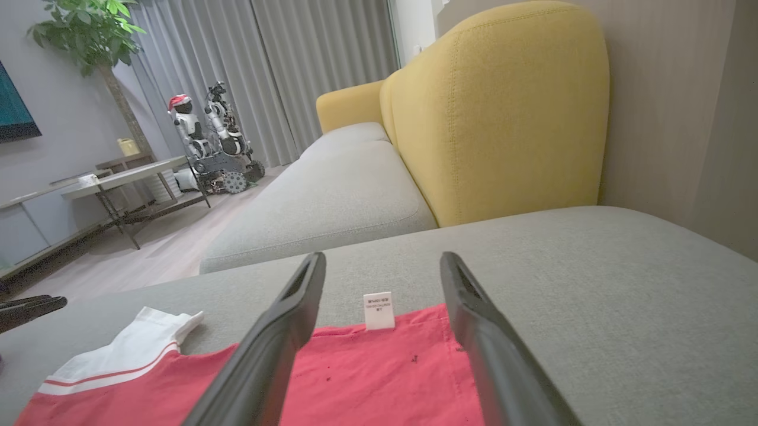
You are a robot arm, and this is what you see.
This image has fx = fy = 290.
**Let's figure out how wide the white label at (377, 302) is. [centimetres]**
Somewhere near 2.8 cm.

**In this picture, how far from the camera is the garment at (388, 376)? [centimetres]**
The garment at (388, 376) sits about 23.1 cm away.

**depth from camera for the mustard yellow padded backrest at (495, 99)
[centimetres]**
The mustard yellow padded backrest at (495, 99) sits about 48.3 cm away.

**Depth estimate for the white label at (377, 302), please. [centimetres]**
I'd say 29.2 cm.

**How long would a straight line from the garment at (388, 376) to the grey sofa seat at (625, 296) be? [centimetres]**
Best guess: 22.6 cm.

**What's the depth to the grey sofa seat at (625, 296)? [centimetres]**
26.1 cm from the camera.

